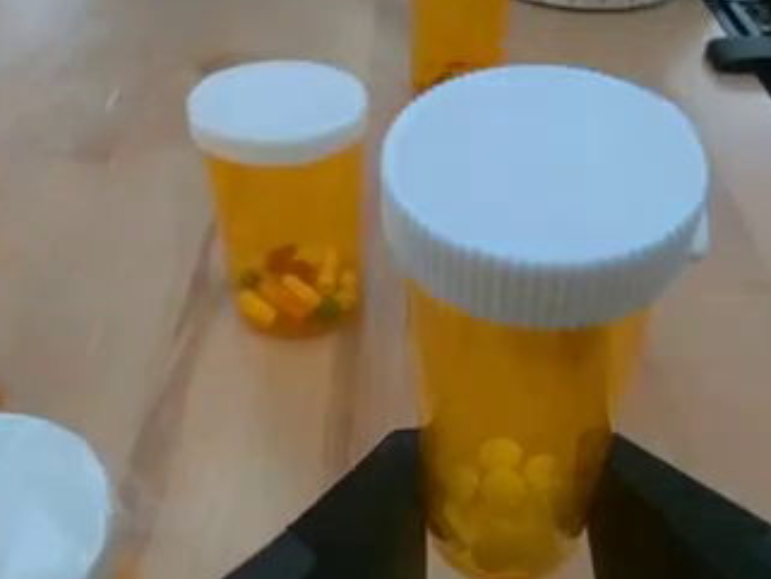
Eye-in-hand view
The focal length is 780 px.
Q1. distance camera the white cap at column 541, row 162
A rough figure will do.
A1. around 6 centimetres

Q2. In this image, is the white cap at column 541, row 162 narrower than 5.3 centimetres?
A2. yes

